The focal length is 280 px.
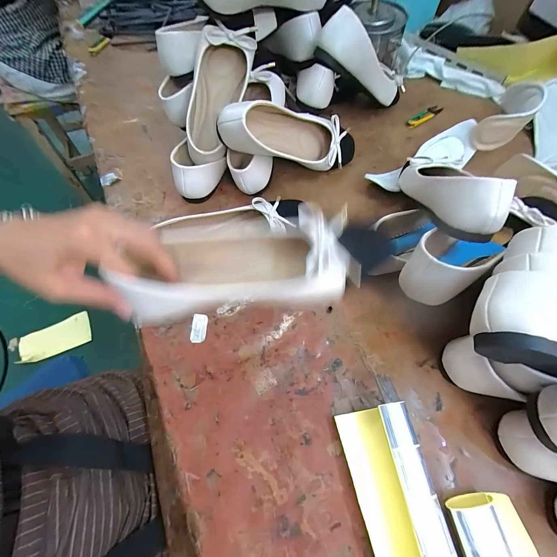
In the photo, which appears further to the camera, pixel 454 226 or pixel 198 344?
pixel 198 344

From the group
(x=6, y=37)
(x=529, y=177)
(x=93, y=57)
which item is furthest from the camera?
(x=6, y=37)

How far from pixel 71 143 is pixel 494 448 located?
6.119 ft

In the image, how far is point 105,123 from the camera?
0.595 metres

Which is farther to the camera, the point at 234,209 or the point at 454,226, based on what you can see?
the point at 234,209

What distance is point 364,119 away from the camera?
22.70 inches

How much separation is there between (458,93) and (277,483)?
0.806 meters

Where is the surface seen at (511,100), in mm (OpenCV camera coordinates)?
(469, -359, 571)

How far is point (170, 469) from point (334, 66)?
0.612 meters

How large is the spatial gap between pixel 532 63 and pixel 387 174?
412 mm

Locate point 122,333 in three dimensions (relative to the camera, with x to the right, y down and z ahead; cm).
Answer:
(-60.9, 21.3, 110.2)

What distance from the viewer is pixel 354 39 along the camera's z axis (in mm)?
426

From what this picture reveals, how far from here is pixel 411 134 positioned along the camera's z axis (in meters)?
0.560

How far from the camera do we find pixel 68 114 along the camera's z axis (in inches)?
40.20

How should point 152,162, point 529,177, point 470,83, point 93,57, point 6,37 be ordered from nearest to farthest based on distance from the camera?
point 529,177
point 152,162
point 470,83
point 93,57
point 6,37

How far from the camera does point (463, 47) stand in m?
0.613

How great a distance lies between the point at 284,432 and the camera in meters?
0.325

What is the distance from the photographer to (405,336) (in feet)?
1.235

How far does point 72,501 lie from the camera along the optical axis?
0.281 m

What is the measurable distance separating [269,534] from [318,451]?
8.9 cm

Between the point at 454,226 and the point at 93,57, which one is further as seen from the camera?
the point at 93,57

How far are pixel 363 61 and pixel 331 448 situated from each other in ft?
1.846

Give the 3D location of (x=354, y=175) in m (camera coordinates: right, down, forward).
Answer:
(0.138, -0.188, 0.515)
